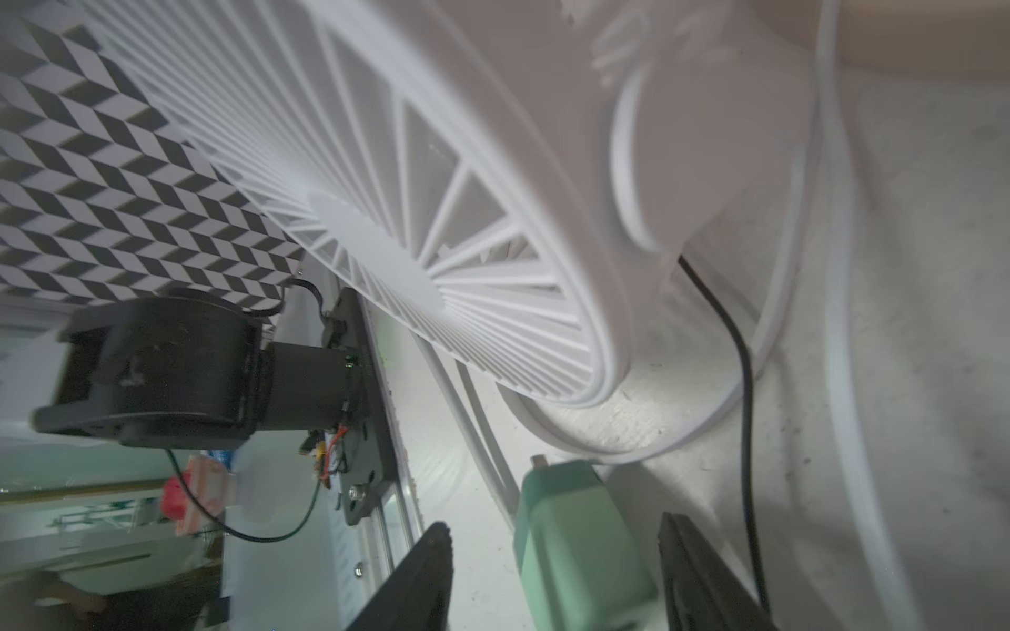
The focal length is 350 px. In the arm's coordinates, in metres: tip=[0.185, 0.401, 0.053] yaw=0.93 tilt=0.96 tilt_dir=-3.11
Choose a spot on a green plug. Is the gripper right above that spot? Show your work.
Green plug: pixel (578, 546)
Going straight down, the gripper lands at: (554, 517)
Gap right in the picture ≈ 0.007 m
Gap up in the picture ≈ -0.006 m
Picture right, in the arm's axes = (cos(yaw), sin(yaw)) = (cos(0.93), sin(0.93)) = (0.598, 0.802)
Picture up, in the arm's axes = (-sin(yaw), cos(yaw)) = (-0.802, 0.598)
Move = gap right × picture right + gap up × picture up = 0.007 × (0.598, 0.802) + (-0.006) × (-0.802, 0.598) = (0.009, 0.002) m
New position = tip + move = (0.185, 0.401) + (0.009, 0.002) = (0.194, 0.403) m
Distance to move = √(0.009² + 0.002²) = 0.009 m
Lined up (within 0.02 m)? 0.009 < 0.02, so yes
